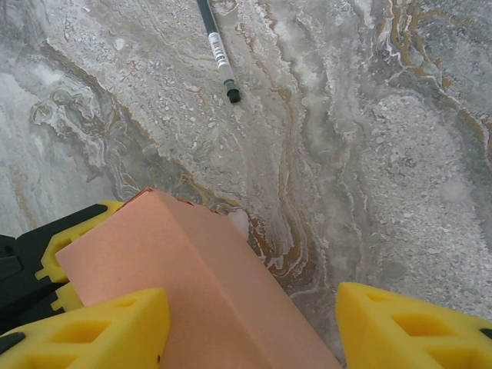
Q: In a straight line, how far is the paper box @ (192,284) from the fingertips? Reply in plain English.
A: From the fingertips, the distance to the paper box @ (192,284) comes to 1.9 centimeters.
